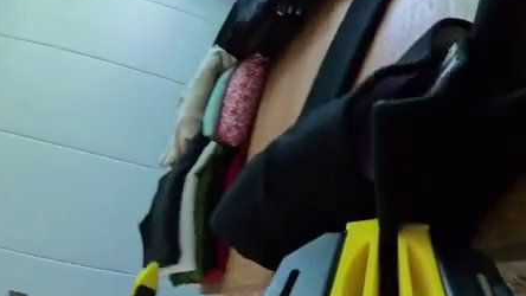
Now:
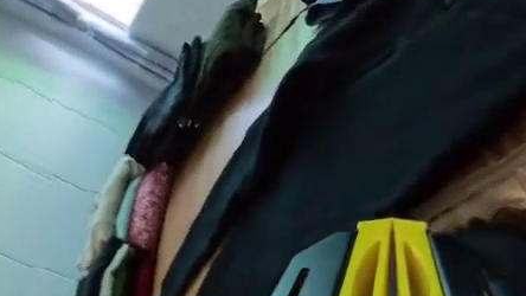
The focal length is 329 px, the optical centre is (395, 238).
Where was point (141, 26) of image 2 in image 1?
out of view
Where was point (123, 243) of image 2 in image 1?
[210, 140]
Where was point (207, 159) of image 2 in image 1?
[313, 51]
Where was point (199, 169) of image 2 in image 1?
[302, 63]
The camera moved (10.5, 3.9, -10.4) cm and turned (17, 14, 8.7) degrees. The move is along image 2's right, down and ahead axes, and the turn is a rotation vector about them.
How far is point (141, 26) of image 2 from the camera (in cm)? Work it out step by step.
Match in image 1: out of view, so can't triangulate
Estimated depth ≈ 180.1 cm
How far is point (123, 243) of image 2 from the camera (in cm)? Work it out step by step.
Match in image 1: (210, 140)
Lens distortion: too large to triangulate
Estimated depth ≈ 87.7 cm
